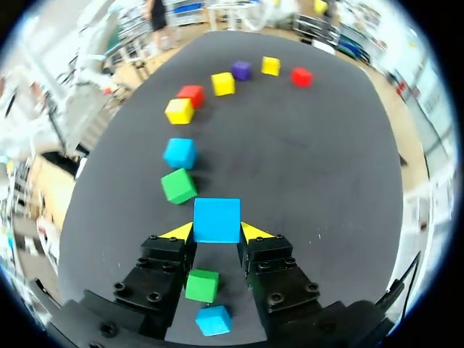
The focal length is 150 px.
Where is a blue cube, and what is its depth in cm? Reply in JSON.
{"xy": [216, 215], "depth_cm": 9.4}
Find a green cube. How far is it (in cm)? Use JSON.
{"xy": [177, 184], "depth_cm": 16.7}
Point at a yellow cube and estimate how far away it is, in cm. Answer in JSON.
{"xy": [222, 81], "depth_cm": 23.3}
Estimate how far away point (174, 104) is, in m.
0.219
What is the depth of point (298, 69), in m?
0.239
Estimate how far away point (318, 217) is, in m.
0.162
